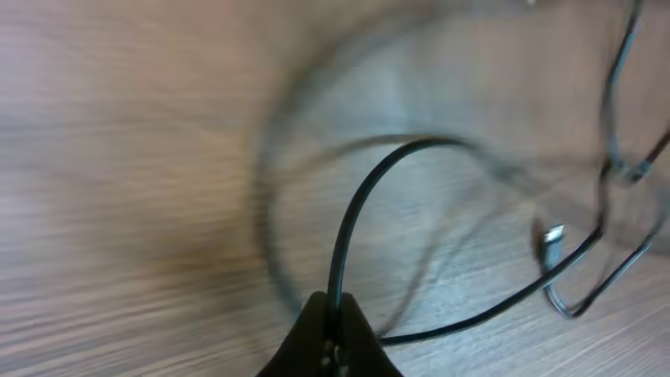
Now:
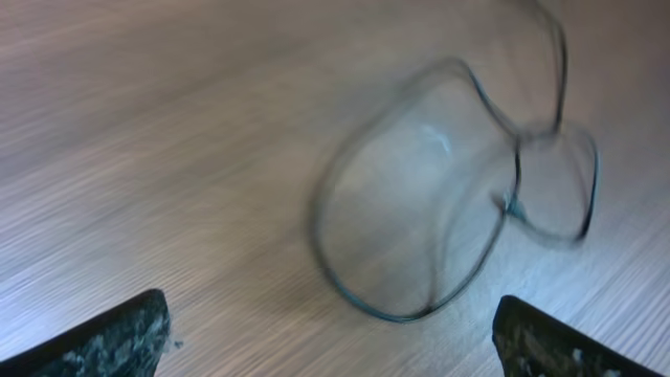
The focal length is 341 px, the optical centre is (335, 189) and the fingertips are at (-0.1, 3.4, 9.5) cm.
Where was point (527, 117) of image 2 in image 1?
[628, 144]
